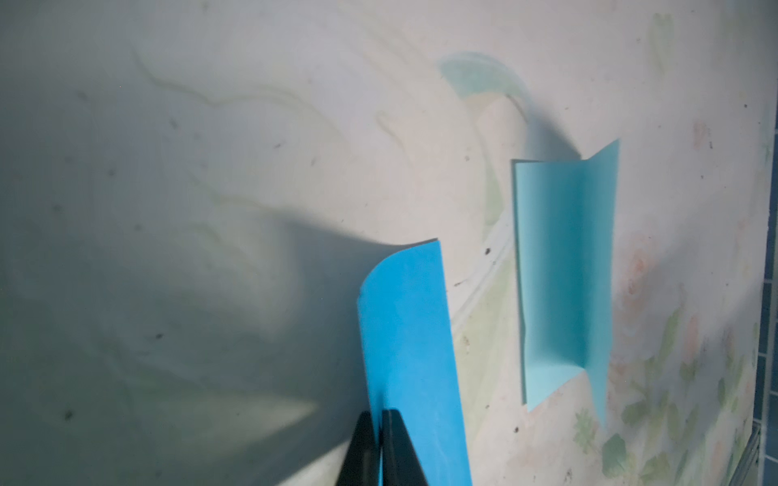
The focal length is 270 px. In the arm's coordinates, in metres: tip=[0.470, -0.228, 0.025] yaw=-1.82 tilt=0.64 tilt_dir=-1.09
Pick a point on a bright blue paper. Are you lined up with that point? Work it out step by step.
Bright blue paper: pixel (408, 336)
Spot straight below the gripper: (380, 414)
Error right in the image ≈ 0.013 m
Error up in the image ≈ 0.024 m
Image right, in the arm's axes = (cos(yaw), sin(yaw)) = (cos(-1.82), sin(-1.82)) = (-0.247, -0.969)
Image up, in the arm's axes = (-sin(yaw), cos(yaw)) = (0.969, -0.247)
Move = error right × image right + error up × image up = 0.013 × (-0.247, -0.969) + 0.024 × (0.969, -0.247) = (0.020, -0.019) m
Goal = tip + move = (0.470, -0.228) + (0.020, -0.019) = (0.490, -0.247) m
Length of the move = √(0.020² + (-0.019)²) = 0.028 m
Lined up (within 0.02 m)? 0.028 ≥ 0.02, so no
